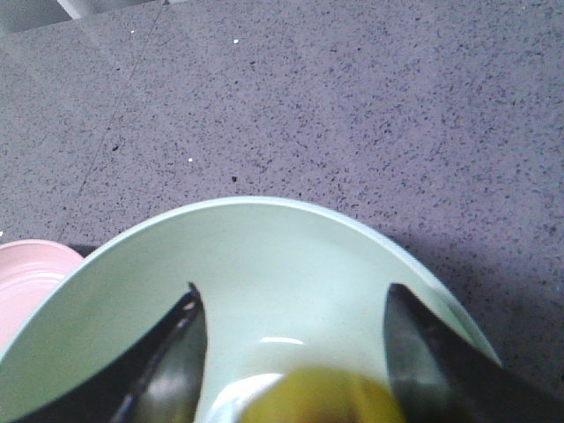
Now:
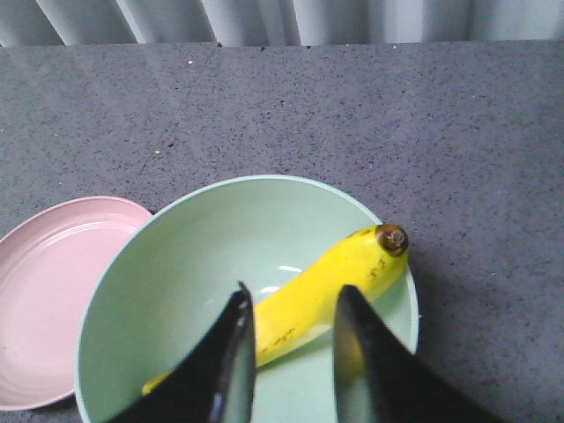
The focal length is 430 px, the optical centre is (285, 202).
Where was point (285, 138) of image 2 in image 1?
[261, 115]
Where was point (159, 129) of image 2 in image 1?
[99, 129]
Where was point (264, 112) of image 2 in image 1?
[231, 82]
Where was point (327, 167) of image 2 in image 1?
[325, 149]
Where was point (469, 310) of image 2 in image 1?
out of view
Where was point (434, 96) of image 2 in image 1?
[465, 17]
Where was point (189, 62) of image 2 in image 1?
[131, 31]
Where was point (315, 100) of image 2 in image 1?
[296, 54]
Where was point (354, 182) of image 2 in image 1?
[367, 166]
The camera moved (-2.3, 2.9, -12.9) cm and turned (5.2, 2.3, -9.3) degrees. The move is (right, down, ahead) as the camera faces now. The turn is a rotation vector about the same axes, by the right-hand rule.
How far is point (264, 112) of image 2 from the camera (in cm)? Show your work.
In image 1: (231, 82)
Lens distortion: small
Without the rotation = (231, 82) rotated by (-5.2, -2.3, 9.3) degrees = (231, 114)
Parallax in x = 231 - 264 = -33 px
Pixels from centre = 231 - 285 = -54 px
Depth = (focal length × move right - pixels from centre × move ahead) / parallax = (430 × (-2.3) - (-54) × (-12.9)) / (-33) = (-989 - 696.6) / (-33) = -1685.6 / (-33) = 51.1 cm
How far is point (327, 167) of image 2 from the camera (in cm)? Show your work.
In image 1: (325, 149)
Lens distortion: small
Without the rotation = (325, 149) rotated by (-5.2, -2.3, 9.3) degrees = (312, 194)
Parallax in y = 194 - 167 = 27 px
Pixels from centre = 194 - 202 = -8 px
Depth = (focal length × move down - pixels from centre × move ahead) / parallax = (430 × 2.9 - (-8) × (-12.9)) / 27 = (1247 - 103.2) / 27 = 1143.8 / 27 = 42.4 cm
